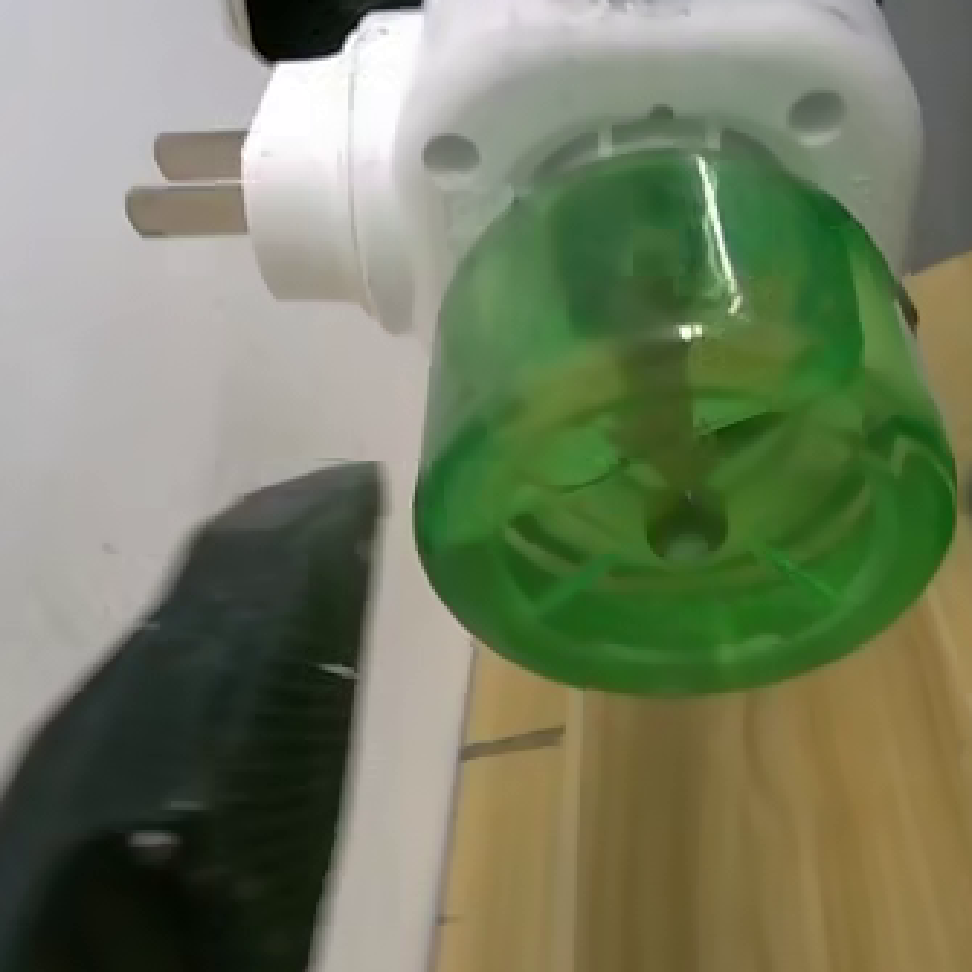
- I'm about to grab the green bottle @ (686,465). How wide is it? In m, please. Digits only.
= 0.042
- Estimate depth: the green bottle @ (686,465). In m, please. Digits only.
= 0.090
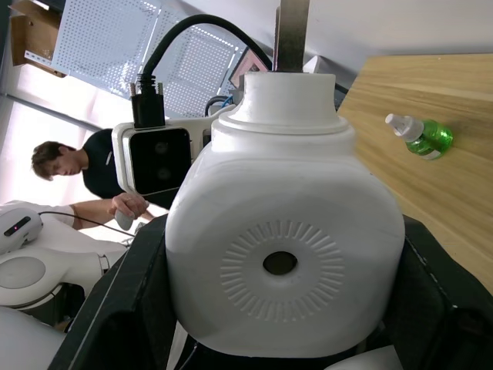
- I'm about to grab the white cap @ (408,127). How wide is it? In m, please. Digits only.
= 0.027
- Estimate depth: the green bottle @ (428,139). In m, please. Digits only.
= 0.374
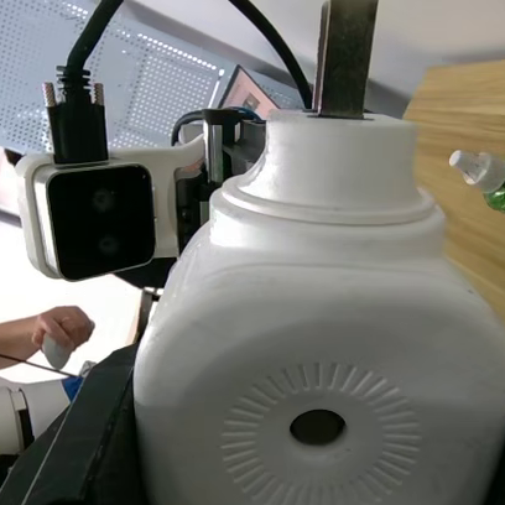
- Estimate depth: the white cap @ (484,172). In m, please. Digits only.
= 0.380
